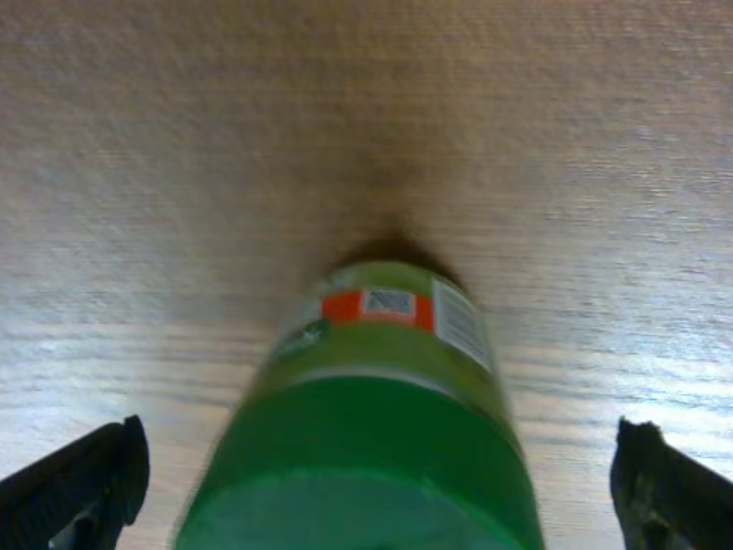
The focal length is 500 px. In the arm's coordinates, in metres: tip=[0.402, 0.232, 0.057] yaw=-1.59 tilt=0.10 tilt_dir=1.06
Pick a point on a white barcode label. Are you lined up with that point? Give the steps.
White barcode label: pixel (390, 303)
Spot straight below the gripper: (365, 455)
Error right in the picture ≈ 0.003 m
Error up in the picture ≈ 0.019 m
Picture right, in the arm's axes = (cos(yaw), sin(yaw)) = (cos(-1.59), sin(-1.59)) = (-0.019, -1.000)
Picture up, in the arm's axes = (-sin(yaw), cos(yaw)) = (1.000, -0.019)
Move = error right × picture right + error up × picture up = 0.003 × (-0.019, -1.000) + 0.019 × (1.000, -0.019) = (0.019, -0.003) m
Target = tip + move = (0.402, 0.232) + (0.019, -0.003) = (0.421, 0.229) m
Length of the move = √(0.019² + (-0.003)²) = 0.019 m
Lined up (within 0.02 m)? 0.019 < 0.02, so yes
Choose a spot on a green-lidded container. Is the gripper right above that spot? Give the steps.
Green-lidded container: pixel (368, 459)
Spot straight below the gripper: (365, 455)
Error right in the picture ≈ 0.002 m
Error up in the picture ≈ 0.015 m
Picture right, in the arm's axes = (cos(yaw), sin(yaw)) = (cos(-1.59), sin(-1.59)) = (-0.019, -1.000)
Picture up, in the arm's axes = (-sin(yaw), cos(yaw)) = (1.000, -0.019)
Move = error right × picture right + error up × picture up = 0.002 × (-0.019, -1.000) + 0.015 × (1.000, -0.019) = (0.015, -0.002) m
Target = tip + move = (0.402, 0.232) + (0.015, -0.002) = (0.417, 0.230) m
Length of the move = √(0.015² + (-0.002)²) = 0.015 m
Lined up (within 0.02 m)? 0.015 < 0.02, so yes
